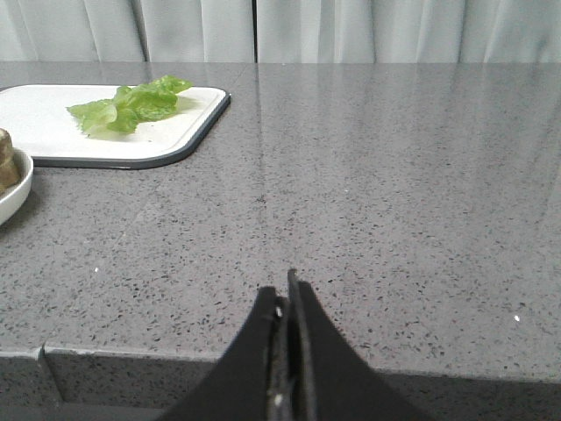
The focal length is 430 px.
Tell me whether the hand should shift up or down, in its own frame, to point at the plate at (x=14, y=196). down
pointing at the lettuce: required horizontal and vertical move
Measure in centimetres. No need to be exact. left: 14, then up: 1
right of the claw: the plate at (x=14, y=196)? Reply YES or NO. NO
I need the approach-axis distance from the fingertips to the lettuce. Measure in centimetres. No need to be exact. 38
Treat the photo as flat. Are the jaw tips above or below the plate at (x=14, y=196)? below
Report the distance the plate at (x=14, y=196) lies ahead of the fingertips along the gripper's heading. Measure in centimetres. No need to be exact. 18
